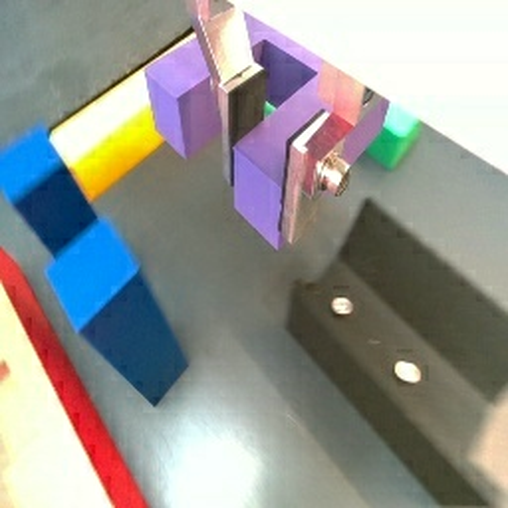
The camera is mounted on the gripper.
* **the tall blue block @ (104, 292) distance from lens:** 126 mm
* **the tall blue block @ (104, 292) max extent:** 101 mm
